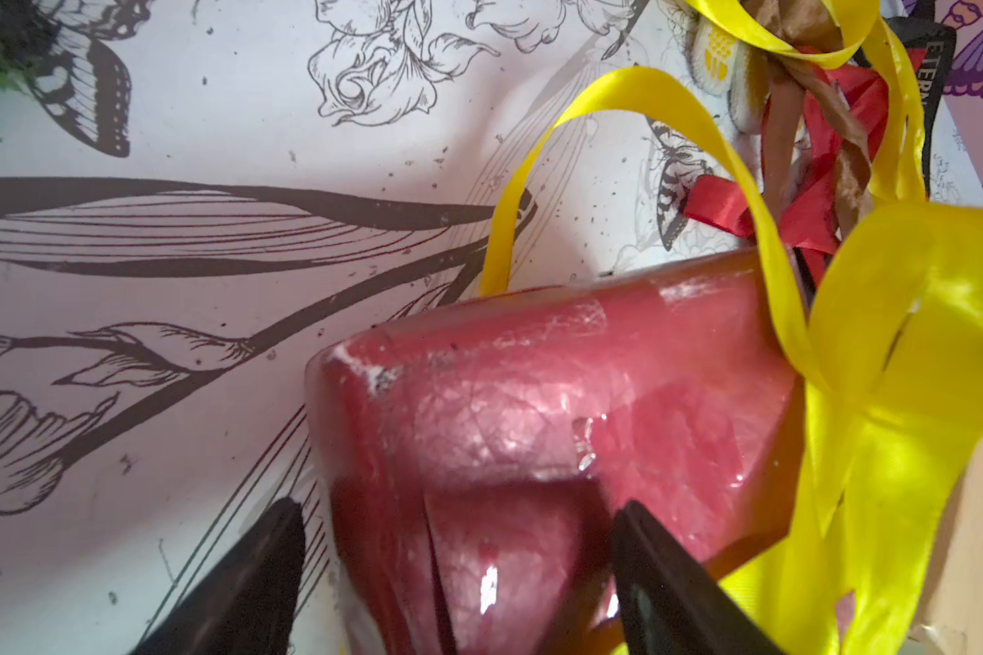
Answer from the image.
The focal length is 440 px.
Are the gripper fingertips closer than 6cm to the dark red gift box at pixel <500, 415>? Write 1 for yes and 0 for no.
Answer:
1
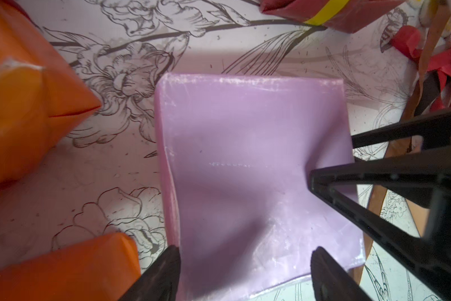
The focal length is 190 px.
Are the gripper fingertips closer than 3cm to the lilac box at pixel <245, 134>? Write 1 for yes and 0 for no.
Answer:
0
